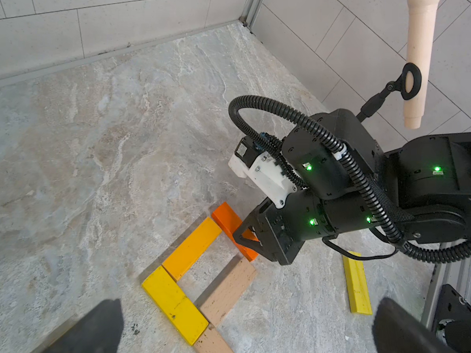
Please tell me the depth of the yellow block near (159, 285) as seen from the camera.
0.324 meters
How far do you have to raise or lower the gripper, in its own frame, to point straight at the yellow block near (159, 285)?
down 0.190 meters
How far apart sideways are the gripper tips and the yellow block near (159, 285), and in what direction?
left 0.107 meters
